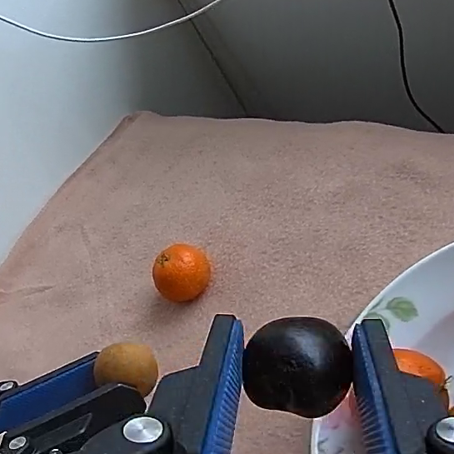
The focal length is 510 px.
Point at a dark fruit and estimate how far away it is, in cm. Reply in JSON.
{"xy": [297, 366], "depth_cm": 11.3}
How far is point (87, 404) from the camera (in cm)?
15.8
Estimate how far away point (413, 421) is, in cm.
7.9
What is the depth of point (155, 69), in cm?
55.9
